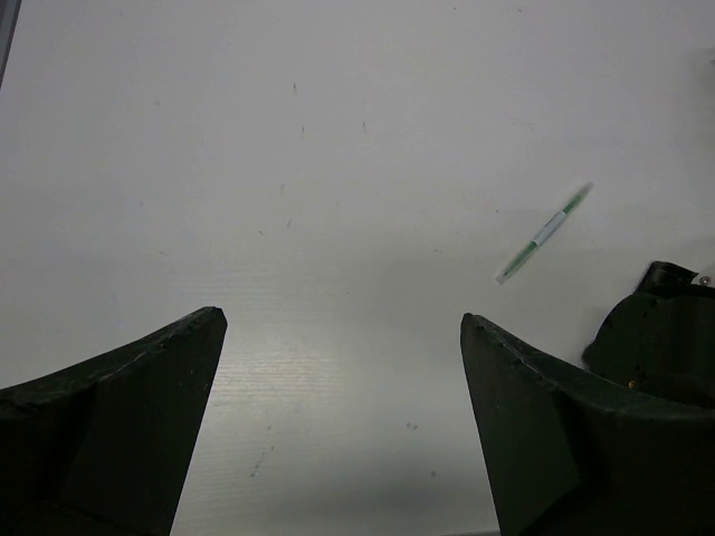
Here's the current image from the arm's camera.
How far off is the green-marked pen at [544, 232] from whoever took this picture in cm? Answer in JSON. Answer: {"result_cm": 43.0}
Is the spot at [301, 299] nearer than 80 cm to the camera or not? Answer in JSON. Answer: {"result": true}
Distance from camera: which is greater, the spot at [180, 510] or the spot at [197, 188]? Answer in JSON. Answer: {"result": "spot at [197, 188]"}
Please estimate how far the spot at [197, 188] lies from the green-marked pen at [544, 232]. (in cm) Answer in JSON. Answer: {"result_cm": 34.0}
Please report the distance between the lens and the spot at [407, 77]. (in cm) Answer in JSON. Answer: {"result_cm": 47.9}
I want to know how far the spot at [301, 299] is from the spot at [180, 510]. (in cm) Answer in JSON. Answer: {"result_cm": 18.9}
